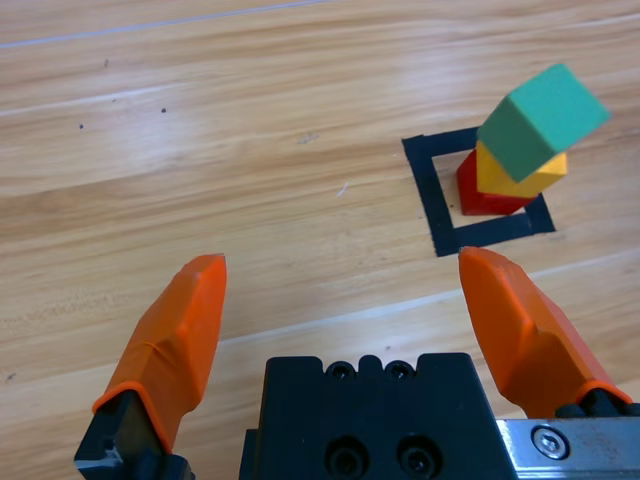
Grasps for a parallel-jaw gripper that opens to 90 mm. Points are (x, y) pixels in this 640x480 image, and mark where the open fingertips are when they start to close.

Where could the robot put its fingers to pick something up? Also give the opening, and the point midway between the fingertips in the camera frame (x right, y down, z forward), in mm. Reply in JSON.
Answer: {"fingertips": [[493, 79], [572, 193]], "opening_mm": 83, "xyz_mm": [125, -64, 229]}

